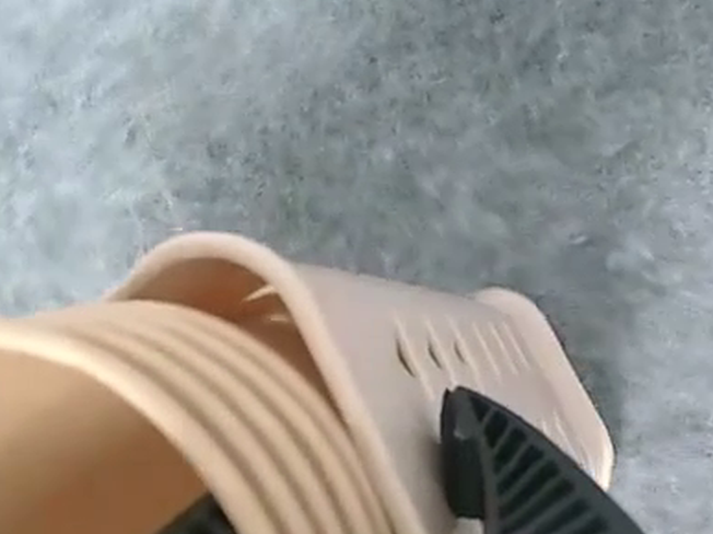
Depth of the spot at pixel column 23, row 87 from the viewer (centimeters)? Number only.
Answer: 32.1
How far do you reckon the spot at pixel column 72, row 231 is from the spot at pixel column 610, row 190 (centimeters)? Number only.
Answer: 19.2
What's the depth of the spot at pixel column 398, row 194 in this frame (centimeters)? Number only.
Answer: 27.1
